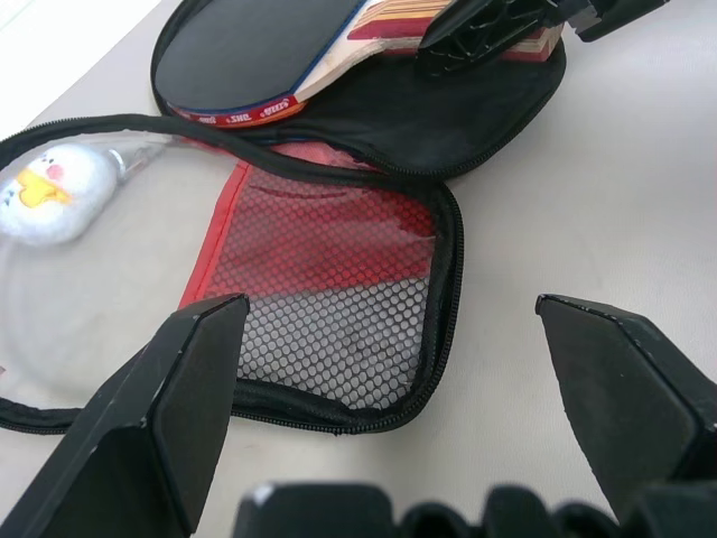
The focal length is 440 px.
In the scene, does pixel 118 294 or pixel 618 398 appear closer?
pixel 618 398

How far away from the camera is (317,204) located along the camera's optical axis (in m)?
0.21

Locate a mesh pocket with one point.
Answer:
(337, 291)

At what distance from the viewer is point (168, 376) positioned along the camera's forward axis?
0.209 ft

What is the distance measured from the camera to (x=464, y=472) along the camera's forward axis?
14.7cm

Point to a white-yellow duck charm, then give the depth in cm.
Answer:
(45,196), 25.0 cm

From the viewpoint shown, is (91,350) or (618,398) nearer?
(618,398)

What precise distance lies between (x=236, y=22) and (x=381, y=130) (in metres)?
0.15

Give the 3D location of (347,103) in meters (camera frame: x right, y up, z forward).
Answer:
(-0.005, 0.088, 0.233)

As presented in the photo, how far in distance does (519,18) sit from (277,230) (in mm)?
135

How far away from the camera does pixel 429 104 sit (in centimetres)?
21.7

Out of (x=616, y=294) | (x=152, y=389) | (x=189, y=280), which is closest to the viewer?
(x=152, y=389)

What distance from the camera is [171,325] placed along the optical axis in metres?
0.07

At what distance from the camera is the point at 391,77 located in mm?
230

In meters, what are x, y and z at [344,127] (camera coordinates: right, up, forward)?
(-0.007, 0.073, 0.225)

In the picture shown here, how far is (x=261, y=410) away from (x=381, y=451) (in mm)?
49

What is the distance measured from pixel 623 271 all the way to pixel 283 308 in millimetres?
135

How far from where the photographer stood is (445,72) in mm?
209

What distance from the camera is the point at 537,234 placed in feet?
0.58
